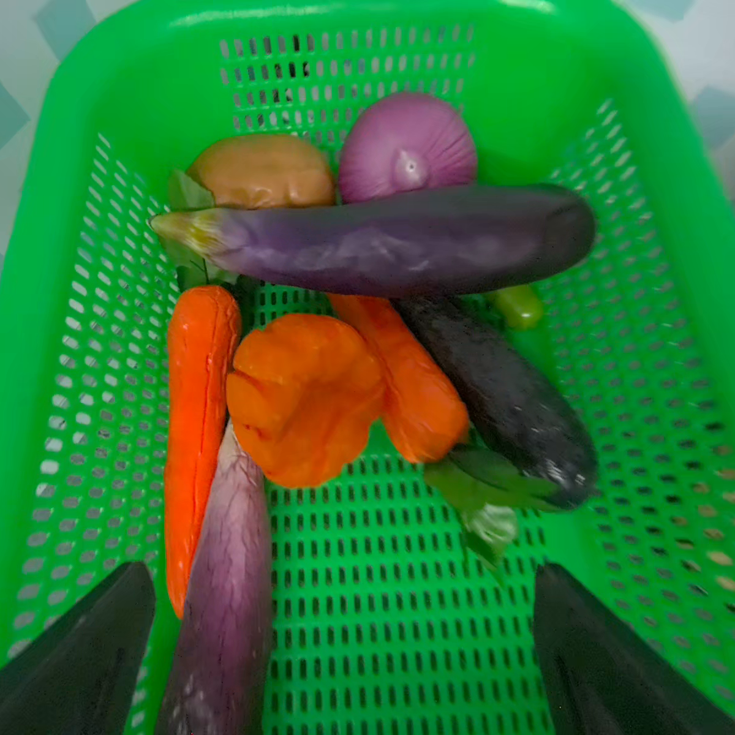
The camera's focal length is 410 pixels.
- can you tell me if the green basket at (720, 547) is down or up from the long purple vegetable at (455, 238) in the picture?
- down
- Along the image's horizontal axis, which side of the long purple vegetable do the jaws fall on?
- left
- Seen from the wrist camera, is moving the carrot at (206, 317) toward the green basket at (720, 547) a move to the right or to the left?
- right
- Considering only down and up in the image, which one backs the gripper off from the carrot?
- down
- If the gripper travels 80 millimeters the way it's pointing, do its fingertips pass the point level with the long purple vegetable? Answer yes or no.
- no
